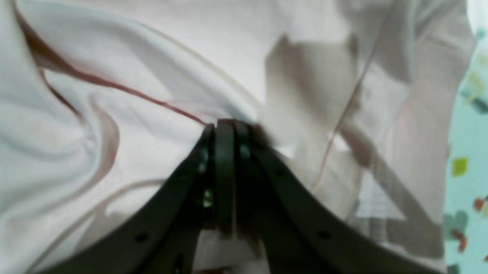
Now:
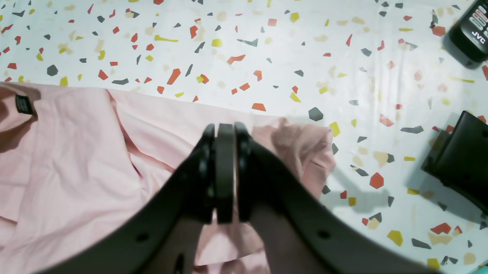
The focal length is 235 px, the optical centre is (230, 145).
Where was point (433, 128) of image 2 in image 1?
out of view
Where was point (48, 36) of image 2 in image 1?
out of view
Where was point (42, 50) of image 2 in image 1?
out of view
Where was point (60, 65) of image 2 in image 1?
out of view
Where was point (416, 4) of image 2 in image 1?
out of view
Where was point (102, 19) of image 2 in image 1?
out of view
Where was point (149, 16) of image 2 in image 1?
out of view
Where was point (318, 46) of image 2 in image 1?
out of view
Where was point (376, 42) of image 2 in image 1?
out of view
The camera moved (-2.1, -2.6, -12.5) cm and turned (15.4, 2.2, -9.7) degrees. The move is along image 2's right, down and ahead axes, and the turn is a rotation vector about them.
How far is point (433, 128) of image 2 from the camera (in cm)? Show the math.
Match in image 1: out of view, so can't triangulate
Depth by eye ≈ 22.2 cm
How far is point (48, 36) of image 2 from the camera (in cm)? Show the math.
Match in image 1: out of view, so can't triangulate
Depth by eye ≈ 27.2 cm
